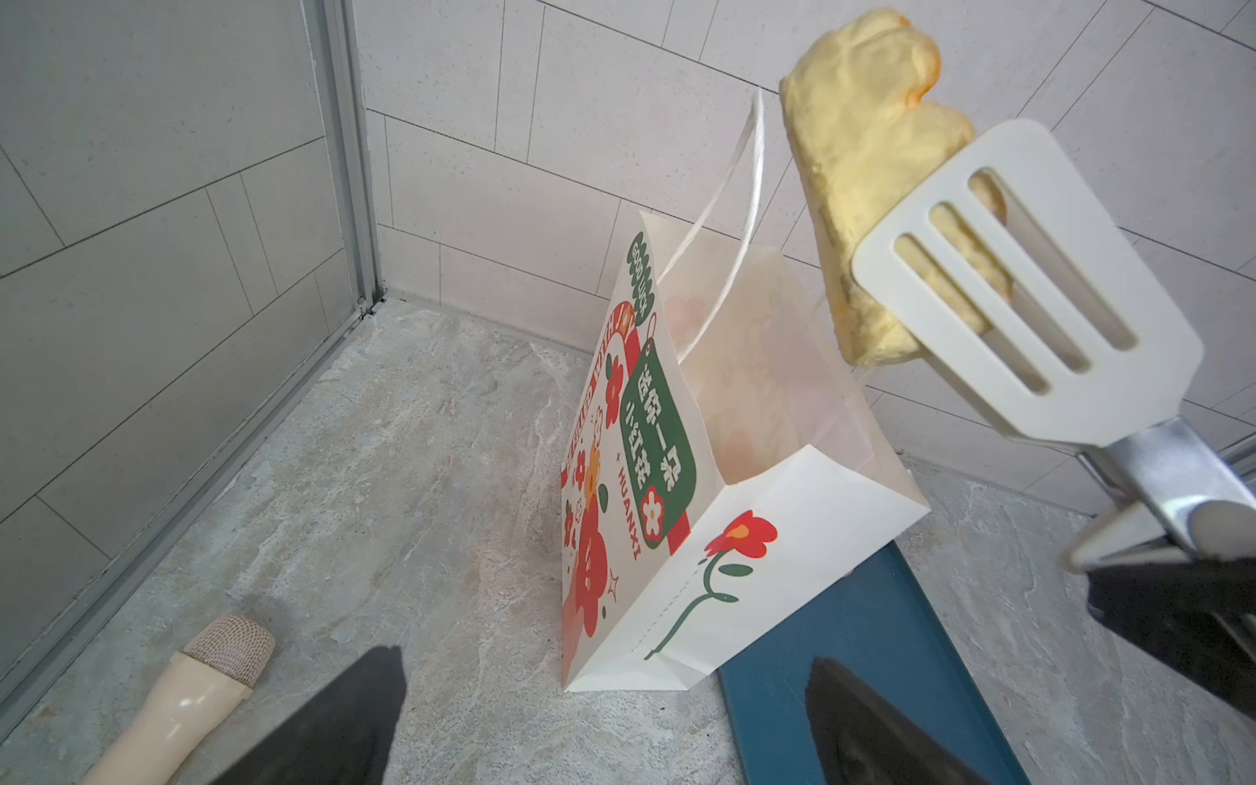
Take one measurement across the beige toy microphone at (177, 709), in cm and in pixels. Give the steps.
Actual size ≈ 4.3 cm
Opposite edges: (153, 687), (205, 736)
Apparent size = √((205 - 153)² + (736 - 687)²) = 71 px
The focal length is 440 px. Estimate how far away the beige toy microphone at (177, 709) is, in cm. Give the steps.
Distance = focal length · actual size / apparent size = 440 · 4.3 / 71 = 26.6 cm
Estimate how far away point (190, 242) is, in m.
0.362
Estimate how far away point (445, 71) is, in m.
0.456
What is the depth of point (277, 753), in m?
0.061
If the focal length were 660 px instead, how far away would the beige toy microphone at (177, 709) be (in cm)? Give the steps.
Distance = focal length · actual size / apparent size = 660 · 4.3 / 71 = 40.0 cm
